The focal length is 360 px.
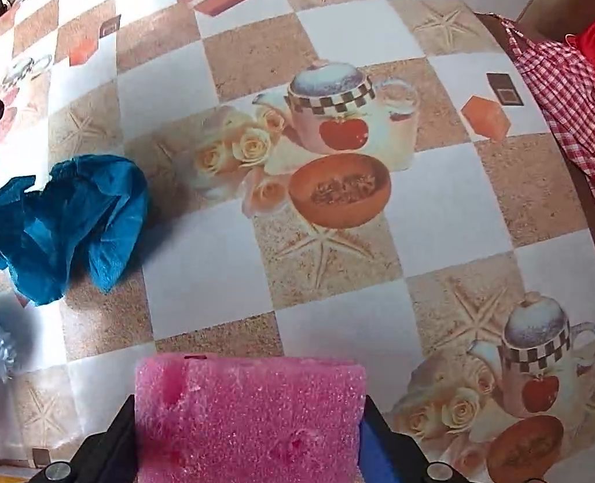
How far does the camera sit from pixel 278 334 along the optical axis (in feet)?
0.552

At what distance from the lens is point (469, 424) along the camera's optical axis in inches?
5.89

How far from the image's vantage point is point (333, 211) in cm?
18.1

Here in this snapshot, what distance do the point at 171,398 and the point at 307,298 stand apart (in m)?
0.092

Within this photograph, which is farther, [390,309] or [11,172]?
[11,172]

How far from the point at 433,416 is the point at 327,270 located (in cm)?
9.1

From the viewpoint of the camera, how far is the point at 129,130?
8.07 inches

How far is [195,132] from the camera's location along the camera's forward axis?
0.653 ft

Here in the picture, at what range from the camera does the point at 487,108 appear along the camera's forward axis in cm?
18.6

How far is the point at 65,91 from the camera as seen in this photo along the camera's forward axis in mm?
223

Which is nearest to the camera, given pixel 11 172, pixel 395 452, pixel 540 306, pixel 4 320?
pixel 395 452

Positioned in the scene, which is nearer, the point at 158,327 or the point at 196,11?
the point at 158,327

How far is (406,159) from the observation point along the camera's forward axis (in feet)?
0.602

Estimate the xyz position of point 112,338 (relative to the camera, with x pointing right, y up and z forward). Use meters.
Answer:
(-0.103, -0.052, 0.175)

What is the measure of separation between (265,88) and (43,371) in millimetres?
226

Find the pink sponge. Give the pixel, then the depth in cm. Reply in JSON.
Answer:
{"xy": [252, 428], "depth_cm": 9.0}

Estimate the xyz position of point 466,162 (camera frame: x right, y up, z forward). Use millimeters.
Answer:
(94, 47, 180)

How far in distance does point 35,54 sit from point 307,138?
0.290m
